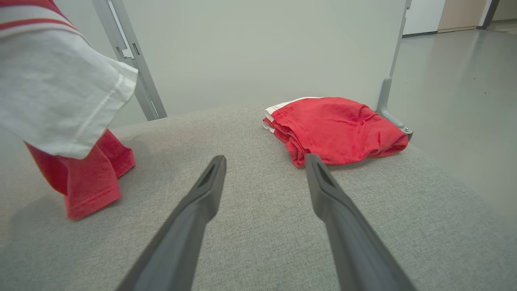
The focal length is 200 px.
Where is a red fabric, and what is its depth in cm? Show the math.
Location: (329, 126)
Opposite edges: (275, 135), (396, 126)
Size in pixels = √((396 − 275)² + (135 − 126)²) = 121 px
Physical size ≈ 17.0 cm
Distance = focal length × physical size ÷ size in pixels = 200 × 17.0 ÷ 121 = 28.1 cm
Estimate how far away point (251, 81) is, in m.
0.766
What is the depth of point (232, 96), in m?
0.781
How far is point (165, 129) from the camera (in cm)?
39.1
